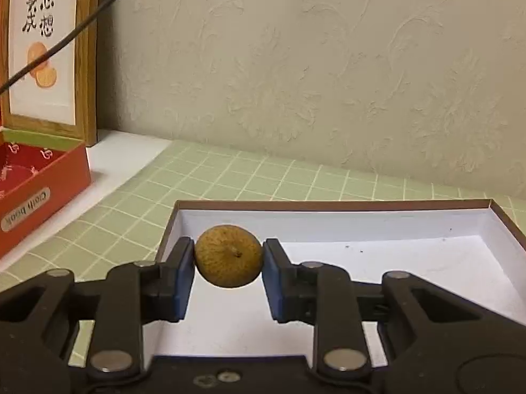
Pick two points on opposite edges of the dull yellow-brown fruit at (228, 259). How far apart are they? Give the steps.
True size ≈ 2.3 cm
Endpoints: (228, 224), (228, 287)
Apparent size = 287 − 224 = 63 px
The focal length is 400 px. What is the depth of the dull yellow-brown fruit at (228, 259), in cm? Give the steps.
Distance from the camera = focal length × true size / apparent size = 400 × 2.3 / 63 = 14.6 cm
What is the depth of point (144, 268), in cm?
11.0
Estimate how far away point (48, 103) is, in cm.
62.1
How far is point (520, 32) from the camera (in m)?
0.379
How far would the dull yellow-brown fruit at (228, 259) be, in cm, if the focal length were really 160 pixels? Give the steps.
Distance from the camera = focal length × true size / apparent size = 160 × 2.3 / 63 = 5.8 cm
